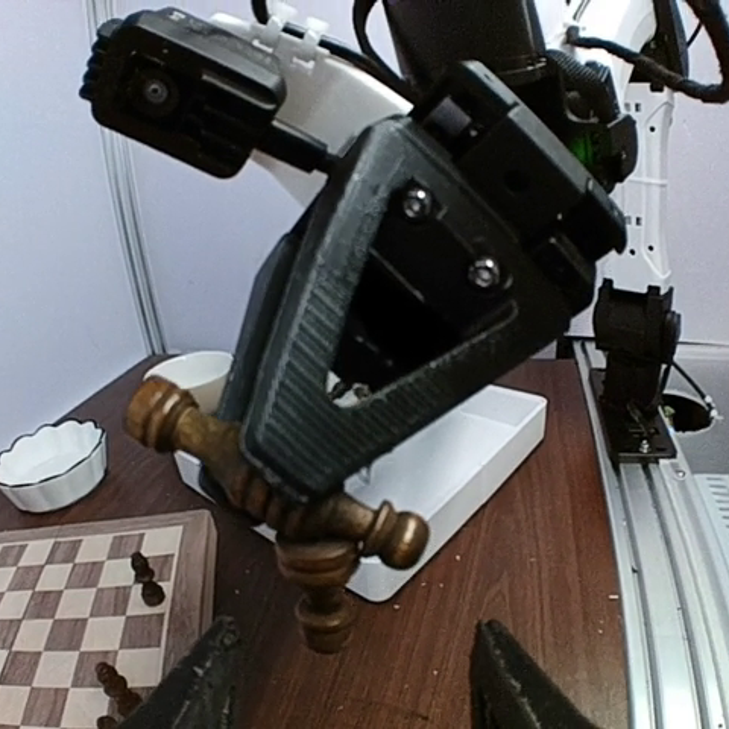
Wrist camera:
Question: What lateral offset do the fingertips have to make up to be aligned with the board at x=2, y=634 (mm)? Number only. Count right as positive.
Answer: -257

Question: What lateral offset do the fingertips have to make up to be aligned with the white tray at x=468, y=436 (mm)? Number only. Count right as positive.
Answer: +112

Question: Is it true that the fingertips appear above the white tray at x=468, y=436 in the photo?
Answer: no

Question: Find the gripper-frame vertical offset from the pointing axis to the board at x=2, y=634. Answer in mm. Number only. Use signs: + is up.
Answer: -197

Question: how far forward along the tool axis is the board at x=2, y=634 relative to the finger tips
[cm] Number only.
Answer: 11.4

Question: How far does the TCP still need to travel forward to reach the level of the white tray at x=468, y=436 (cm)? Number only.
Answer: 37.7

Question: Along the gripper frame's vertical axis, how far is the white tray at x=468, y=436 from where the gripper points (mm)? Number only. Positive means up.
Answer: -175

